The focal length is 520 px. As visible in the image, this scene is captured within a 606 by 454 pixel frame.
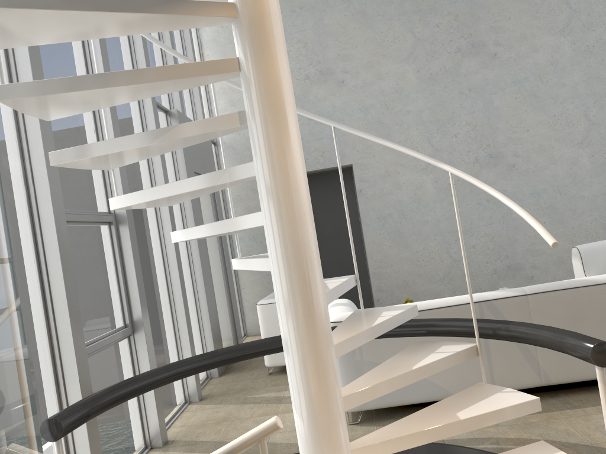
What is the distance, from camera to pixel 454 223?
7006 millimetres

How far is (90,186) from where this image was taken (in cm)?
336

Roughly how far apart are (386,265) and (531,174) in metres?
2.25

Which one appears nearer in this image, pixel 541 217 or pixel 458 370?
pixel 458 370

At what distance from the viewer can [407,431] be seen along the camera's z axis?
2.18 meters

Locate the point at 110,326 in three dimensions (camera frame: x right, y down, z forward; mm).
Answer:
(-1220, 634, 3335)

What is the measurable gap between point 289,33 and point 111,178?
4.41m

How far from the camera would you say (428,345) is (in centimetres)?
274

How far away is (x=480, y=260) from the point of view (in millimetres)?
6983

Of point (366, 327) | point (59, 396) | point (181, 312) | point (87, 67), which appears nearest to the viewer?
point (366, 327)

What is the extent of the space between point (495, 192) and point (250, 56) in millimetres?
1231

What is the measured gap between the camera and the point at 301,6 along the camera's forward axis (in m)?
7.15

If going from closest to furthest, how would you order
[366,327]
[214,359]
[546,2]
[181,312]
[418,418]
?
[418,418]
[366,327]
[214,359]
[181,312]
[546,2]

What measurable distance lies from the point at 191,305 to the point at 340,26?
4338 mm

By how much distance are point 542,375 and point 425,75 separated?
477 centimetres

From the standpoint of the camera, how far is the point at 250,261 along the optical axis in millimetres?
2595

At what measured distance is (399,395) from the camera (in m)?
3.36

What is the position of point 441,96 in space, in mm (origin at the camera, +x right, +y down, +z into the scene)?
(1856, -1745, 7017)

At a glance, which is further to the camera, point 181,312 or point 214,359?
point 181,312

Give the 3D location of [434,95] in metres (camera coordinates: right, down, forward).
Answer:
(1.76, -1.76, 7.02)

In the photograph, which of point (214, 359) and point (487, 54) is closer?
point (214, 359)

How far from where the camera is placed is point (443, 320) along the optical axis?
2.85m

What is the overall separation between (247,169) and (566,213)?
6.04 meters
